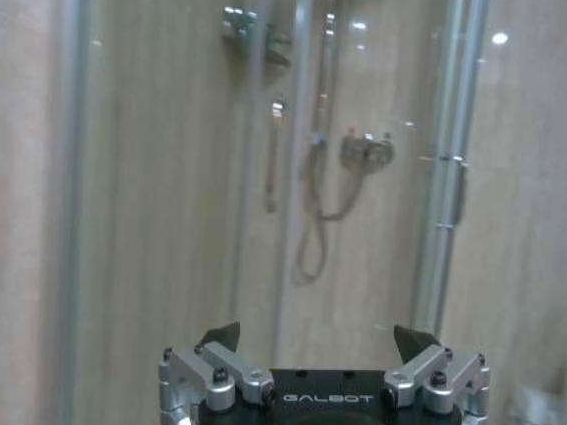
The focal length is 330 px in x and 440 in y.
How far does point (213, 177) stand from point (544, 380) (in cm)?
141.8

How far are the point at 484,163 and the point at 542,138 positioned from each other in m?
0.21

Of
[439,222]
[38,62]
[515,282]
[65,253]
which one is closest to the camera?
[38,62]

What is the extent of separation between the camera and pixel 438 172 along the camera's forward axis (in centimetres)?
94.0

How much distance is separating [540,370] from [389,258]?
66.8 cm

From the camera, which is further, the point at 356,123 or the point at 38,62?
the point at 356,123

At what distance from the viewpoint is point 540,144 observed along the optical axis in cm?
118.4

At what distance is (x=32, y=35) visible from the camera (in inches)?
24.82

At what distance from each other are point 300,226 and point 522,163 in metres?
0.88

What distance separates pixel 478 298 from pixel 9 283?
1439 millimetres

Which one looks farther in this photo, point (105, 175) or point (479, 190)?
point (479, 190)

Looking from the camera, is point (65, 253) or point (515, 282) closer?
point (65, 253)

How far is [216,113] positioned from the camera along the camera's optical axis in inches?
45.25

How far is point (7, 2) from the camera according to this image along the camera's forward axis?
0.59 m

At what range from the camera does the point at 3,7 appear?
1.922 feet

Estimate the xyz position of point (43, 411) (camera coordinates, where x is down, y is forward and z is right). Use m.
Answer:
(0.311, 0.699, -0.497)

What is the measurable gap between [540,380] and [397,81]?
1.05 m

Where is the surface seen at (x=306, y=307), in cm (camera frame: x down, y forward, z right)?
(30.9, 140.9, 10.5)

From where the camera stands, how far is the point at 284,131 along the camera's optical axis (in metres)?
0.65

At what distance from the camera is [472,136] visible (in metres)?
1.21

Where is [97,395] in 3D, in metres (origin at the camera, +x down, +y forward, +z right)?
(0.314, 0.760, -0.422)

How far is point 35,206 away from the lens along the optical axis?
2.149ft

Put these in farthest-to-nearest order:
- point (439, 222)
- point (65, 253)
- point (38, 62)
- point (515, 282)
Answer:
point (515, 282)
point (439, 222)
point (65, 253)
point (38, 62)
